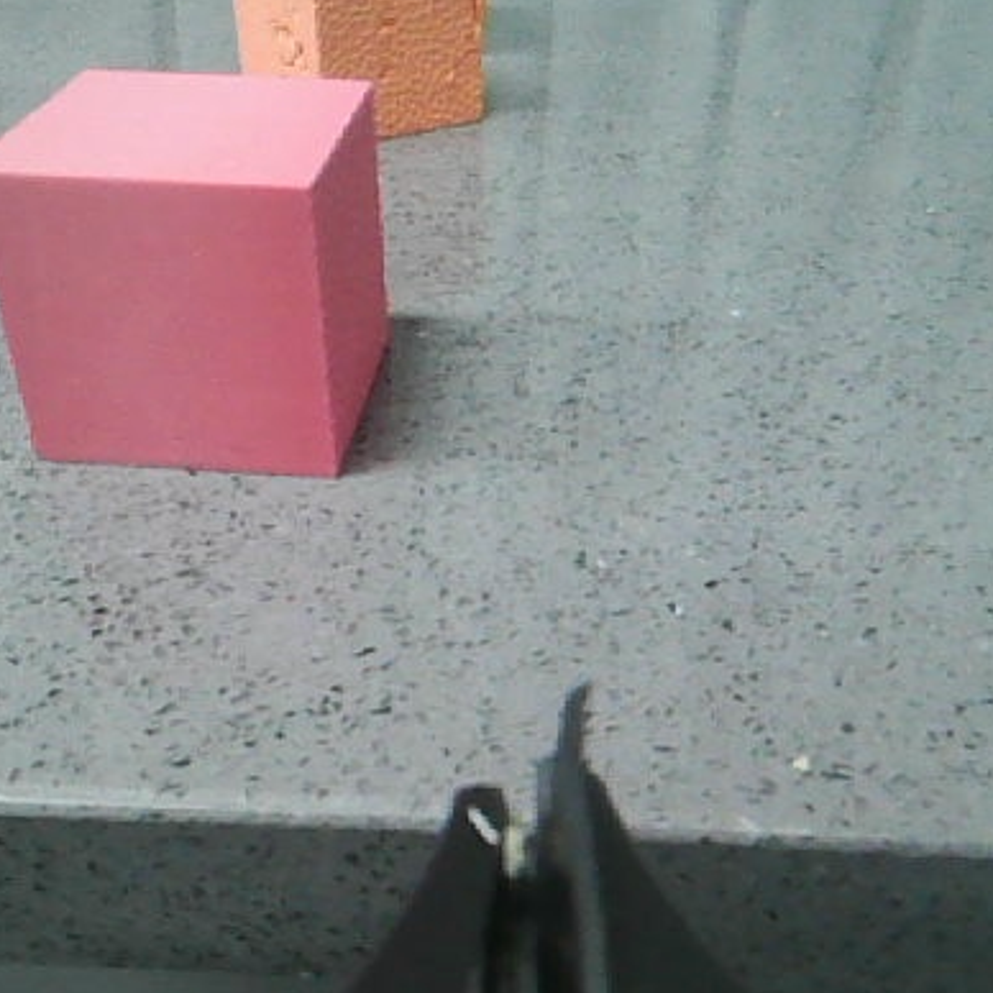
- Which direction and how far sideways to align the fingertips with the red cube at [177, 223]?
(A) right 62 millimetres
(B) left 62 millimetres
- B
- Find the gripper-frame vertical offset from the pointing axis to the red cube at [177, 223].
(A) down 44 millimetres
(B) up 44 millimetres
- B
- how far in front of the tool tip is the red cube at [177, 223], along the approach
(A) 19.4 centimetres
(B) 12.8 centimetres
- B
